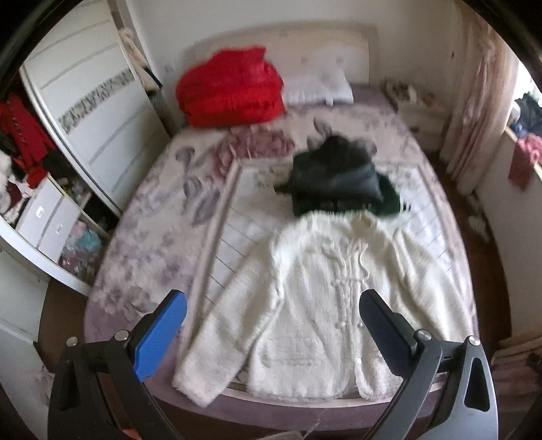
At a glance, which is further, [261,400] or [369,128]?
[369,128]

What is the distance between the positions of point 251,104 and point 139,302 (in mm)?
1112

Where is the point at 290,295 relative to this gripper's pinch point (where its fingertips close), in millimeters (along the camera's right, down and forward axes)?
(49, 140, 422)

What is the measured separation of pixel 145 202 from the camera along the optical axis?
90.5cm

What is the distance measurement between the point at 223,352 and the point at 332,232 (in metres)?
0.474

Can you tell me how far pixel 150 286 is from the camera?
0.646m

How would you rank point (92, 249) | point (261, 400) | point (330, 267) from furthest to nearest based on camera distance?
1. point (92, 249)
2. point (330, 267)
3. point (261, 400)

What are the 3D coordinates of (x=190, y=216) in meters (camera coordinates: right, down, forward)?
(-0.321, -0.059, 0.789)

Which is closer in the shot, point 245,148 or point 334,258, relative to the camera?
point 334,258

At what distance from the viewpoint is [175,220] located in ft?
2.610

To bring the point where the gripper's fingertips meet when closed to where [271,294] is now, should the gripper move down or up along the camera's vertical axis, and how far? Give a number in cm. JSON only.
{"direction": "down", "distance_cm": 13.7}

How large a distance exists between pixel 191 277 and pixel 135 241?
1.222 feet

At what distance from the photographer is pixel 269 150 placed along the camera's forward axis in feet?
3.086

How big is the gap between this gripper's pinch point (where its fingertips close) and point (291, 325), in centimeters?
43.3

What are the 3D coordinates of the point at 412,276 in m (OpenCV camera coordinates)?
(0.407, 0.132, 0.508)

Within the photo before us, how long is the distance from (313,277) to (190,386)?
1.580 ft

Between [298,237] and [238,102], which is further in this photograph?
[238,102]

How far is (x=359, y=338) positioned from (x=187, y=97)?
144.4 cm

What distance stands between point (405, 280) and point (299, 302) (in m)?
0.319

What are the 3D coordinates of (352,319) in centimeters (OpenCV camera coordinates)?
(21.1, 23.1, 49.1)

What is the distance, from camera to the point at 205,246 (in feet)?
2.283

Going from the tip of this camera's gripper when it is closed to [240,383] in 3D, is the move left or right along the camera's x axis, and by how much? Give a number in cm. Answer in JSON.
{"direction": "left", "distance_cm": 8.2}

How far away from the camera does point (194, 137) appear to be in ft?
3.787

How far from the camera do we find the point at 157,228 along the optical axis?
79.0 cm

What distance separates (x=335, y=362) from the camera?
0.434m

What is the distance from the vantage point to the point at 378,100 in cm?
116.0

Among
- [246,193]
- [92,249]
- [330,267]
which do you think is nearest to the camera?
[330,267]
